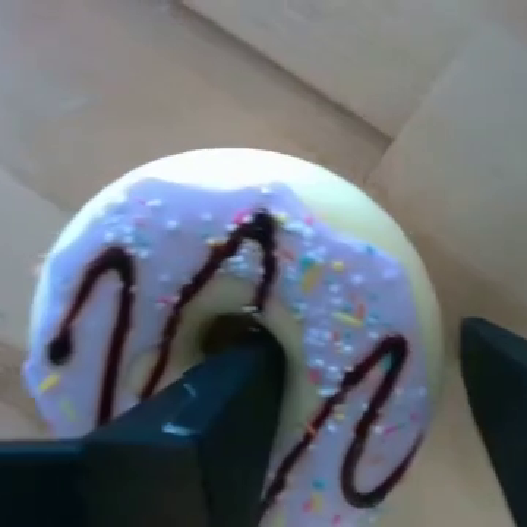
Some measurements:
Would you say the end effector should go up or down, in its camera view, to point directly at the purple-iced donut at 363,305? Answer in a sentence.
Answer: Shift up.
The gripper needs to line up with the purple-iced donut at 363,305; what side-to-side move does that take? Tell me briefly.
Answer: 6 mm to the left, more or less.
